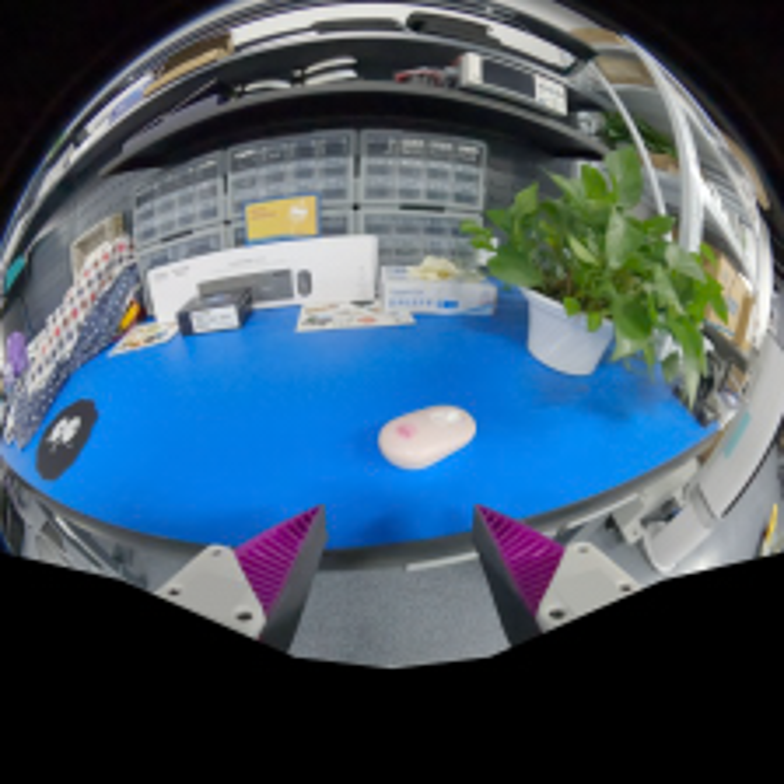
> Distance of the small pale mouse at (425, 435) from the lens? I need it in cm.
26.8 cm, roughly.
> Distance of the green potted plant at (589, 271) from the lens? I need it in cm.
29.1 cm, roughly.
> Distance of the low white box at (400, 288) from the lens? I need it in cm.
54.2 cm, roughly.
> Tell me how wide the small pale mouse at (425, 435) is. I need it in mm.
About 45 mm, judging by the image.
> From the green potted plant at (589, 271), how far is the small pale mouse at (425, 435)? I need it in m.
Around 0.279 m.
